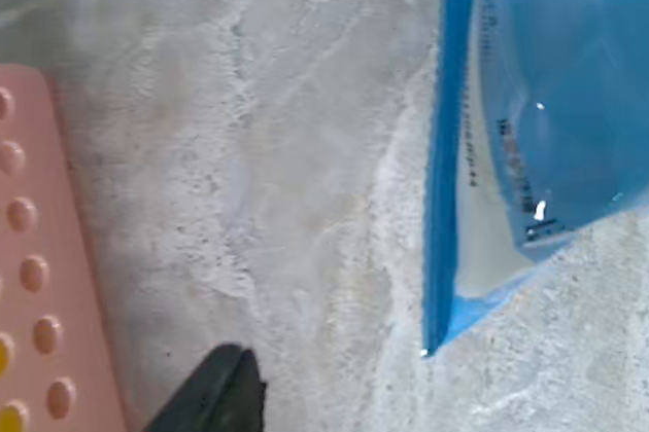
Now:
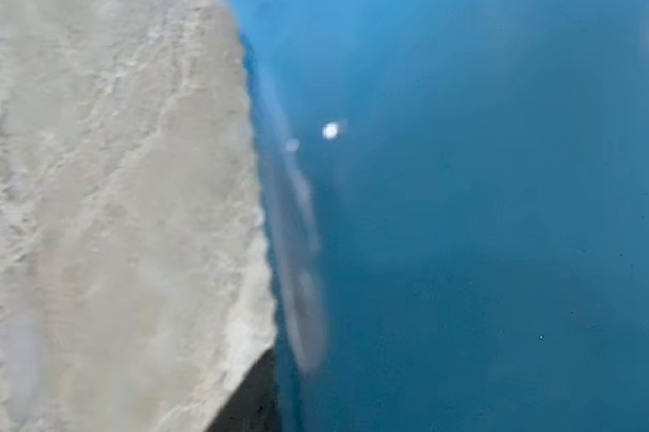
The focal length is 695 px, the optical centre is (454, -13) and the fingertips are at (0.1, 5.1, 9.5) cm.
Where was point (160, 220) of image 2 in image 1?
[338, 97]
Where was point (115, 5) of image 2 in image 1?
out of view
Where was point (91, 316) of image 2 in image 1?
[284, 158]
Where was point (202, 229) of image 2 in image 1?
[366, 104]
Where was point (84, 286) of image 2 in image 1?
[282, 138]
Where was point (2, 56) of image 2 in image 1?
out of view
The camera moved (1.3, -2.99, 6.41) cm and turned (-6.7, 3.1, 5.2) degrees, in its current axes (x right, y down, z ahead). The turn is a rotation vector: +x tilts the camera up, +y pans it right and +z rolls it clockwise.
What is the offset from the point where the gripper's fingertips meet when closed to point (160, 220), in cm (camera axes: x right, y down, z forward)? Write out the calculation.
Match in image 1: (338, 97)
Lens distortion: small
With the camera's turn undone = (338, 97) rotated by (6.7, -3.1, -5.2) degrees = (307, 27)
Shift in y = 27 - 220 = -193 px
Pixels from centre = 27 - (-13) = 40 px
Depth = (focal length × move down - pixels from centre × move ahead) / shift = (695 × (-2.99) - 40 × 6.41) / (-193) = (-2078.05 - 256.4) / (-193) = -2334.45 / (-193) = 12.1 cm
Right of the camera ≈ -5.1 cm
Down from the camera ≈ 3.8 cm
From the fingertips = (right, down, depth) - fingertips = (-5.1, 3.8, 12.1) - (0.1, 5.1, 9.5) = (-5.2, -1.3, 2.6) cm
Between the fingers? no
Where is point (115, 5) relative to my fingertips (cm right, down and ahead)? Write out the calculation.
Match in image 1: out of view, so can't triangulate
Depth ≈ 12.5 cm
Right of the camera = (x - centre x) × depth / focal length = (115 - 454) × 12.5 / 695 = -6.1 cm
Down from the camera = (y - centre y) × depth / focal length = (5 - (-13)) × 12.5 / 695 = 0.3 cm
From the fingertips = (right, down, depth) - fingertips = (-6.1, 0.3, 12.5) - (0.1, 5.1, 9.5) = (-6.2, -4.8, 3.0) cm
Between the fingers? no
